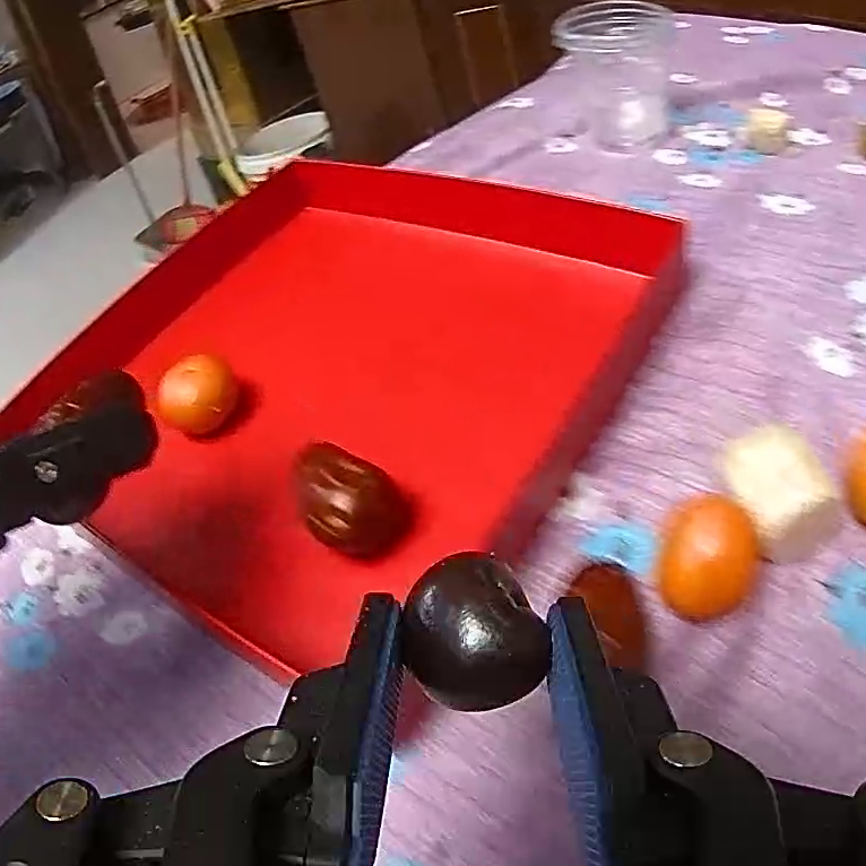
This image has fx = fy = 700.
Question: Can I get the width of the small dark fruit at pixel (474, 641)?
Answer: ~2.3 centimetres

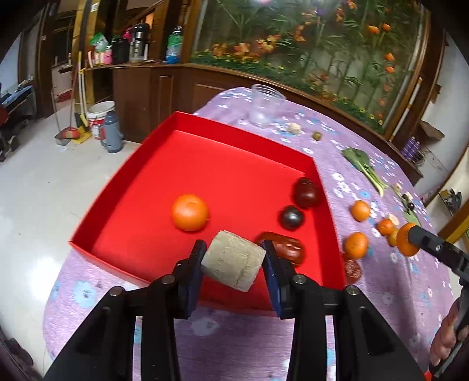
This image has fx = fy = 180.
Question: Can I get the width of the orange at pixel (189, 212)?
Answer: ~3.3 centimetres

